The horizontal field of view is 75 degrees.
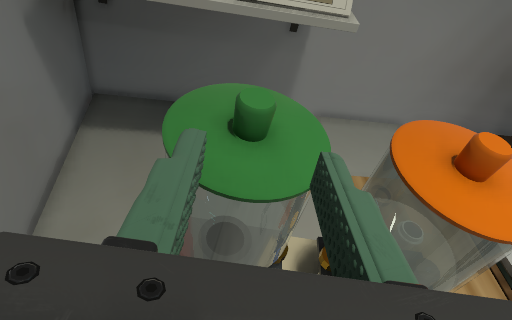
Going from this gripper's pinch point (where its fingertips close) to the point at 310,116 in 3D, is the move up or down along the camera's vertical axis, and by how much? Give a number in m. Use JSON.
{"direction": "up", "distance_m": 0.032}

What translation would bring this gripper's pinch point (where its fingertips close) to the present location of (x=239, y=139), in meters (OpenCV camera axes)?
(-0.013, -0.013, 0.063)

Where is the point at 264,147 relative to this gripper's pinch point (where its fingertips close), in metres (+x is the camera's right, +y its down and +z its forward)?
(0.003, -0.008, 0.062)

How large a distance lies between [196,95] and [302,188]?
0.103 metres

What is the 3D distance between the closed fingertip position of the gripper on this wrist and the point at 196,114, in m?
0.089

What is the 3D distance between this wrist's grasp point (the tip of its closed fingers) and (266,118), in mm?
57

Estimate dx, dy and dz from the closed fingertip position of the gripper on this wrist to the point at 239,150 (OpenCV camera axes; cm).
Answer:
(-1.2, -0.6, 5.5)

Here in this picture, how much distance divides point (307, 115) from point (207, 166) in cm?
9.3

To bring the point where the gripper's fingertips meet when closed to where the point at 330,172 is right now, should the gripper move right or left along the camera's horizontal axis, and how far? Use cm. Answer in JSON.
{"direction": "right", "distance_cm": 2.8}

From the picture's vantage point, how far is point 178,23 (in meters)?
0.684

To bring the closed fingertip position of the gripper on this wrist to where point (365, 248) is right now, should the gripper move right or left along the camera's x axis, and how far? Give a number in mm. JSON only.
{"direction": "right", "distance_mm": 30}

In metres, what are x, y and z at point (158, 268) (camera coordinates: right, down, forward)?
(-0.018, 0.020, 0.061)

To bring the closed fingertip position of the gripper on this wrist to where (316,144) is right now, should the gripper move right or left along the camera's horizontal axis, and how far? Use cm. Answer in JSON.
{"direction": "right", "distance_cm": 3.9}

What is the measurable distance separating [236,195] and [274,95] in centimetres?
10.3

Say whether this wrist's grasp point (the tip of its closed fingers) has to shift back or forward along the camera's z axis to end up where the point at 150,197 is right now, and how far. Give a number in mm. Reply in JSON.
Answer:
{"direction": "back", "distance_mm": 55}

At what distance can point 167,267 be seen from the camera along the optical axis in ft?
0.201

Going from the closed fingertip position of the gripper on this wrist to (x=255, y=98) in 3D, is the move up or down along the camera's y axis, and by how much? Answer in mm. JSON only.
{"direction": "up", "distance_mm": 38}

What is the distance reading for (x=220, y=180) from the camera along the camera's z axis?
0.189 m

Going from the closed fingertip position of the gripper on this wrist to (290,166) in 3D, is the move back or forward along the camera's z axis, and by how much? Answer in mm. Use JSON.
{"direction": "forward", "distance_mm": 54}

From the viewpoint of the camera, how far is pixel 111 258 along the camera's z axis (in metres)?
0.061
